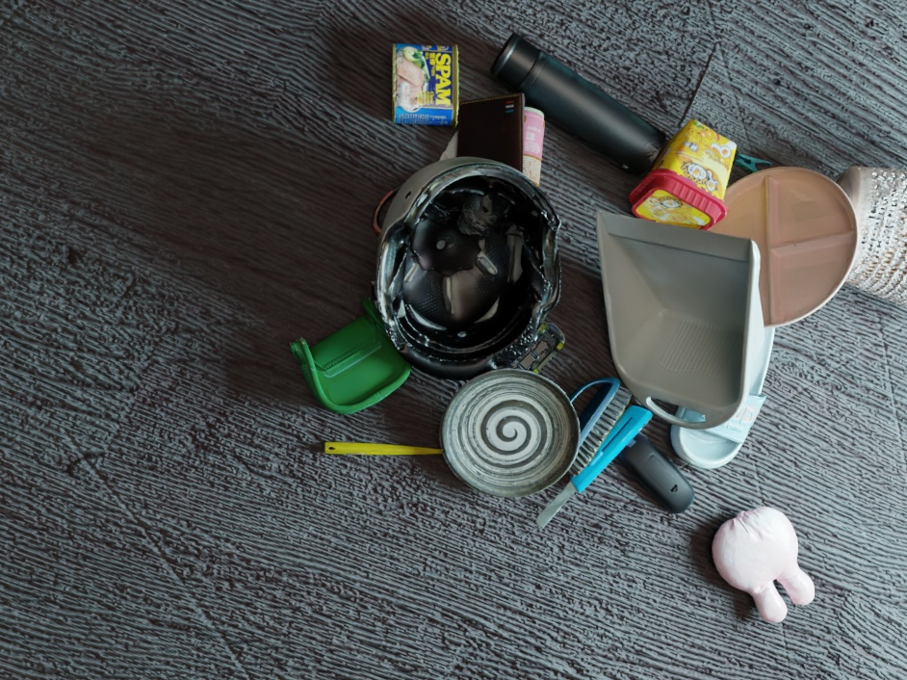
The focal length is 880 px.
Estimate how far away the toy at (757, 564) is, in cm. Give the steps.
Edge pixels: (723, 523), (784, 618)
Physical size parallel to the image plane ≈ 15.6 cm
Size in the image = sqrt((784 - 723)^2 + (618 - 523)^2) = 113 px
Depth = focal length * physical size / size in the image = 880 * 15.6 / 113 = 121.5 cm
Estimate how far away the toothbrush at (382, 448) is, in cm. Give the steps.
Edge pixels: (323, 448), (442, 451)
Physical size parallel to the image plane ≈ 15.3 cm
Size in the image = sqrt((442 - 323)^2 + (451 - 448)^2) = 119 px
Depth = focal length * physical size / size in the image = 880 * 15.3 / 119 = 113.1 cm
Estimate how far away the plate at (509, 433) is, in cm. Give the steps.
Edge pixels: (440, 433), (579, 433)
Physical size parallel to the image plane ≈ 17.7 cm
Size in the image = 579 - 440 = 139 px
Depth = focal length * physical size / size in the image = 880 * 17.7 / 139 = 112.1 cm
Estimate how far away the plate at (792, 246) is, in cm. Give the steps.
Edge pixels: (749, 174), (824, 304)
Physical size parallel to the image plane ≈ 20.0 cm
Size in the image = sqrt((824 - 749)^2 + (304 - 174)^2) = 150 px
Depth = focal length * physical size / size in the image = 880 * 20.0 / 150 = 117.3 cm
